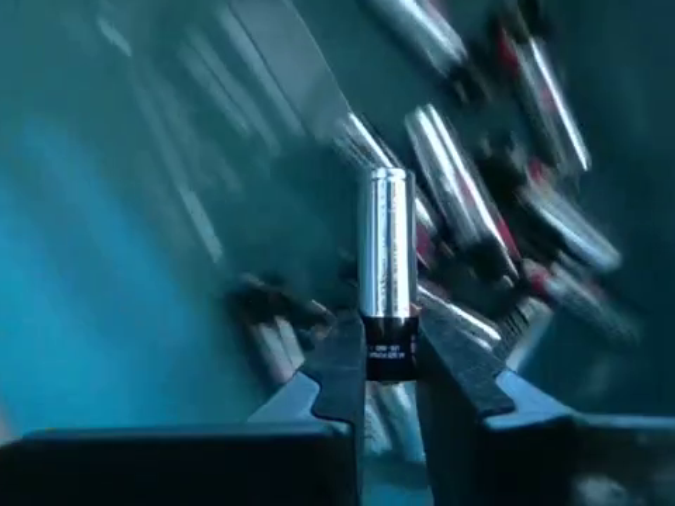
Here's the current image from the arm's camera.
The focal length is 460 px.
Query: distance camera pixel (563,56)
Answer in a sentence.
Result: Pixel (563,56) has a depth from the camera of 4.9 in.
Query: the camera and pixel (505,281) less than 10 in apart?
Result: yes
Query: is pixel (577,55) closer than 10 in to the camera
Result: yes
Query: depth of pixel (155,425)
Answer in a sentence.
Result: The depth of pixel (155,425) is 6.1 in.
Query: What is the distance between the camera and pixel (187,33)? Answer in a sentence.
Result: Pixel (187,33) has a depth from the camera of 5.3 in.
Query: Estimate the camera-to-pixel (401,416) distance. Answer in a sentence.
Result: The estimated depth of pixel (401,416) from the camera is 5.6 in.
